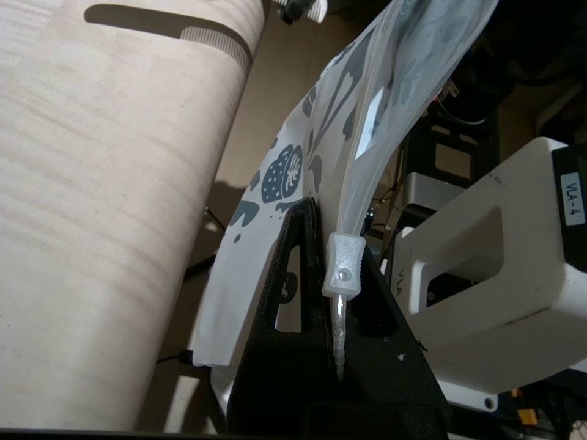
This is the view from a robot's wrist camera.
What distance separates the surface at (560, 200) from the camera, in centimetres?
26.5 cm
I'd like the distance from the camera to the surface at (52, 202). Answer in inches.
8.3 in
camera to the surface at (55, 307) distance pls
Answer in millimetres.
190 mm
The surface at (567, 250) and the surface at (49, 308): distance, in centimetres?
29.4 cm
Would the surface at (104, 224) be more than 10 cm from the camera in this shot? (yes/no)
yes
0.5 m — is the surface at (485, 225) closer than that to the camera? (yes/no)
yes
